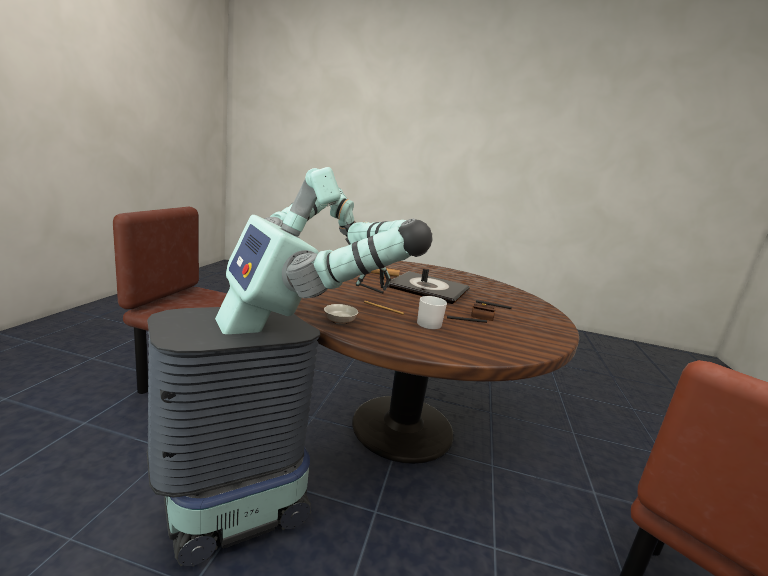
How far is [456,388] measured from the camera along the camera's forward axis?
2.524 metres

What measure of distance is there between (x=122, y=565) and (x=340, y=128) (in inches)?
142.18

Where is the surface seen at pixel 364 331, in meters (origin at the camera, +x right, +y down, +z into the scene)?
(-0.066, 0.148, 1.381)

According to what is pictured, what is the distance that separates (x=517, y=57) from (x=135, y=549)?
399.9 centimetres

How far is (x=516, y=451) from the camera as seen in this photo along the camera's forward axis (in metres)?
2.013

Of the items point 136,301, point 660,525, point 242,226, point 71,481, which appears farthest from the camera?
point 242,226

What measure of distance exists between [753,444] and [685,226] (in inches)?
125.72

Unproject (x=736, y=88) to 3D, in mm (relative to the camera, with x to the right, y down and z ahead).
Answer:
(2733, -1547, 3140)

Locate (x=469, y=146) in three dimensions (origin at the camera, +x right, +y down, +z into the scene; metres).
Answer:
(0.780, -1.290, 3.692)

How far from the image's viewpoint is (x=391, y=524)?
1510 millimetres

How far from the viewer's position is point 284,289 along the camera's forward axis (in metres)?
1.153

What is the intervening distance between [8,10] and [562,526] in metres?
3.726

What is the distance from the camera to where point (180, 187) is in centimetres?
370.5

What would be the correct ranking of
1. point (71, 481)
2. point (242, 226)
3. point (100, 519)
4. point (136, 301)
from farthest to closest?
point (242, 226), point (136, 301), point (71, 481), point (100, 519)

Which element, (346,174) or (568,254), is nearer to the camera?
(568,254)

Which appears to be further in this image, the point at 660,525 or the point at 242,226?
the point at 242,226

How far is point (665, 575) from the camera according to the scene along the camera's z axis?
4.777ft

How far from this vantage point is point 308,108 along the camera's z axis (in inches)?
155.10

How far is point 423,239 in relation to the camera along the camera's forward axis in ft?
3.211

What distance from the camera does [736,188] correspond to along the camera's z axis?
3307 millimetres

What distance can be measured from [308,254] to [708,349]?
4.116 metres

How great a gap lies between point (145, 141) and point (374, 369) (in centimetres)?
257.8

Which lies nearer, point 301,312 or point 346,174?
point 301,312
